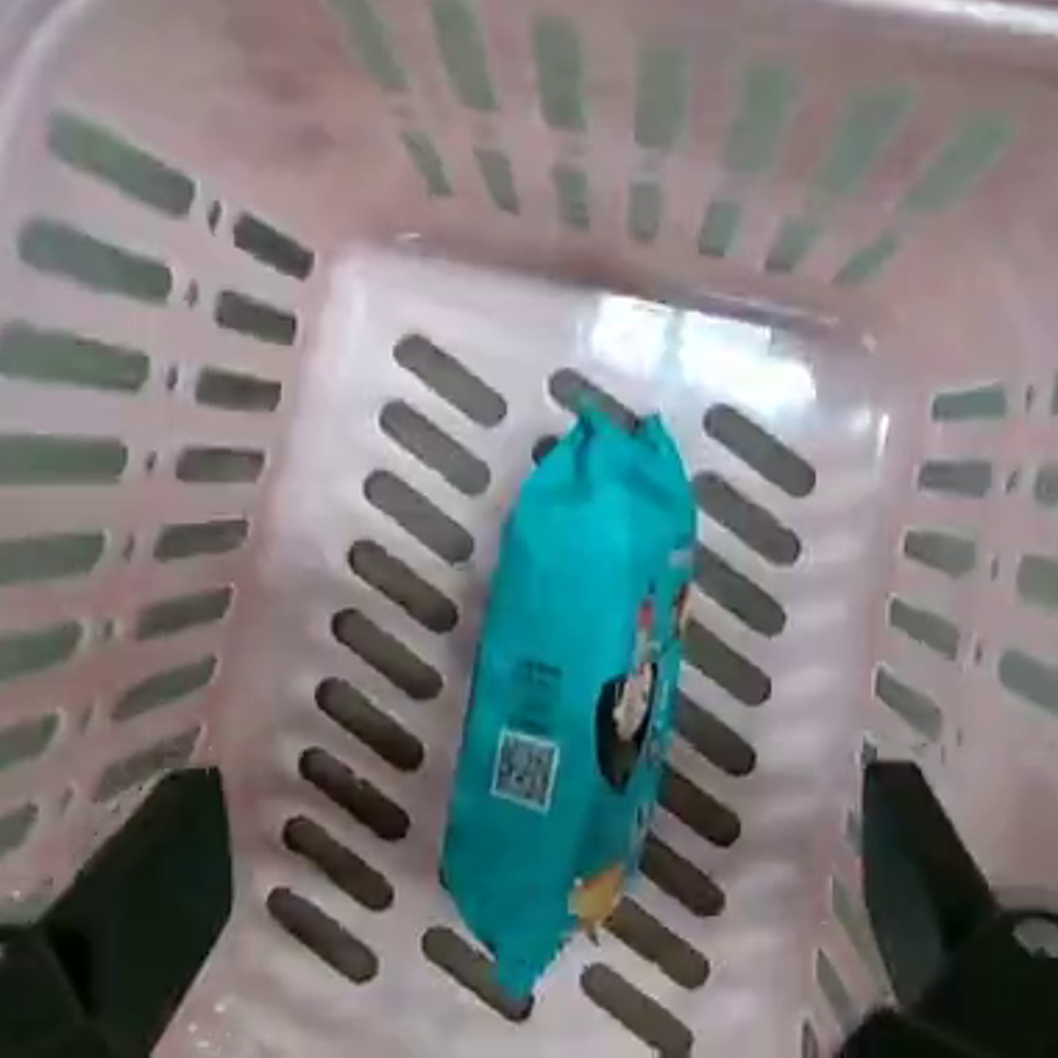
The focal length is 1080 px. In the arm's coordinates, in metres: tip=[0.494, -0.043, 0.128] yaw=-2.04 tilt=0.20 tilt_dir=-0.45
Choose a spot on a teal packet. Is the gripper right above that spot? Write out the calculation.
Teal packet: pixel (583, 638)
Where the gripper would land: (576, 683)
Gap right in the picture: about 0.001 m
Gap up in the picture: about 0.009 m
Picture right, in the arm's axes = (cos(yaw), sin(yaw)) = (cos(-2.04), sin(-2.04)) = (-0.452, -0.892)
Picture up, in the arm's axes = (-sin(yaw), cos(yaw)) = (0.892, -0.452)
Move = gap right * picture right + gap up * picture up = 0.001 * (-0.452, -0.892) + 0.009 * (0.892, -0.452) = (0.008, -0.005) m
Goal = tip + move = (0.494, -0.043) + (0.008, -0.005) = (0.502, -0.048) m
Length of the move = sqrt(0.008^2 + (-0.005)^2) = 0.009 m
Lined up (within 0.02 m)? 0.009 < 0.02, so yes
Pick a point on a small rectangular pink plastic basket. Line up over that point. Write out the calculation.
Small rectangular pink plastic basket: pixel (290, 137)
Where the gripper would land: (576, 683)
Gap right in the picture: about -0.056 m
Gap up in the picture: about 0.111 m
Picture right, in the arm's axes = (cos(yaw), sin(yaw)) = (cos(-2.04), sin(-2.04)) = (-0.452, -0.892)
Picture up, in the arm's axes = (-sin(yaw), cos(yaw)) = (0.892, -0.452)
Move = gap right * picture right + gap up * picture up = -0.056 * (-0.452, -0.892) + 0.111 * (0.892, -0.452) = (0.124, 0.000) m
Goal = tip + move = (0.494, -0.043) + (0.124, 0.000) = (0.618, -0.043) m
Length of the move = sqrt(0.124^2 + 0.000^2) = 0.124 m
Lined up before the move (within 0.02 m)? 0.124 >= 0.02, so no
